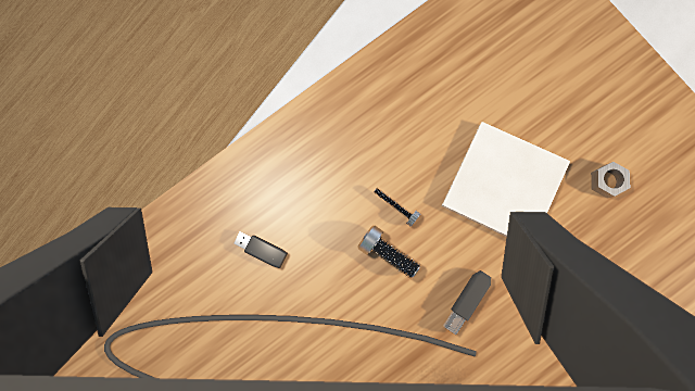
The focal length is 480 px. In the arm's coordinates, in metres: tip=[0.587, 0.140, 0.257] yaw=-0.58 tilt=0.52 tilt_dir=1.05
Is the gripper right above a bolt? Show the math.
Bolt: pixel (388, 252)
Where the gripper would land: (357, 254)
Gap right in the image ≈ 0.026 m
Gap up in the image ≈ 0.003 m
Image right, in the arm's axes = (cos(yaw), sin(yaw)) = (cos(-0.58), sin(-0.58)) = (0.836, -0.548)
Image up, in the arm's axes = (-sin(yaw), cos(yaw)) = (0.548, 0.836)
Move = gap right * image right + gap up * image up = 0.026 * (0.836, -0.548) + 0.003 * (0.548, 0.836) = (0.023, -0.012) m
Target = tip + move = (0.587, 0.140) + (0.023, -0.012) = (0.610, 0.128) m
Distance to move = sqrt(0.023^2 + (-0.012)^2) = 0.026 m
Lined up (within 0.02 m)? 0.026 >= 0.02, so no
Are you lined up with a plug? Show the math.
Plug: pixel (262, 250)
Where the gripper would land: (357, 254)
Gap right in the image ≈ -0.082 m
Gap up in the image ≈ 0.003 m
Image right, in the arm's axes = (cos(yaw), sin(yaw)) = (cos(-0.58), sin(-0.58)) = (0.836, -0.548)
Image up, in the arm's axes = (-sin(yaw), cos(yaw)) = (0.548, 0.836)
Move = gap right * image right + gap up * image up = -0.082 * (0.836, -0.548) + 0.003 * (0.548, 0.836) = (-0.067, 0.047) m
Target = tip + move = (0.587, 0.140) + (-0.067, 0.047) = (0.520, 0.187) m
Distance to move = sqrt((-0.067)^2 + 0.047^2) = 0.082 m
Lined up (within 0.02 m)? 0.082 >= 0.02, so no
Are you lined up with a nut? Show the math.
Nut: pixel (619, 177)
Where the gripper would land: (357, 254)
Gap right in the image ≈ 0.222 m
Gap up in the image ≈ 0.069 m
Image right, in the arm's axes = (cos(yaw), sin(yaw)) = (cos(-0.58), sin(-0.58)) = (0.836, -0.548)
Image up, in the arm's axes = (-sin(yaw), cos(yaw)) = (0.548, 0.836)
Move = gap right * image right + gap up * image up = 0.222 * (0.836, -0.548) + 0.069 * (0.548, 0.836) = (0.223, -0.064) m
Target = tip + move = (0.587, 0.140) + (0.223, -0.064) = (0.810, 0.076) m
Distance to move = sqrt(0.223^2 + (-0.064)^2) = 0.232 m
Lined up (within 0.02 m)? 0.232 >= 0.02, so no
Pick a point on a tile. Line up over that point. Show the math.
Tile: pixel (503, 179)
Where the gripper would land: (357, 254)
Gap right in the image ≈ 0.124 m
Gap up in the image ≈ 0.066 m
Image right, in the arm's axes = (cos(yaw), sin(yaw)) = (cos(-0.58), sin(-0.58)) = (0.836, -0.548)
Image up, in the arm's axes = (-sin(yaw), cos(yaw)) = (0.548, 0.836)
Move = gap right * image right + gap up * image up = 0.124 * (0.836, -0.548) + 0.066 * (0.548, 0.836) = (0.140, -0.013) m
Target = tip + move = (0.587, 0.140) + (0.140, -0.013) = (0.727, 0.127) m
Distance to move = sqrt(0.140^2 + (-0.013)^2) = 0.141 m
Lined up to begin with (within 0.02 m)? 0.141 >= 0.02, so no
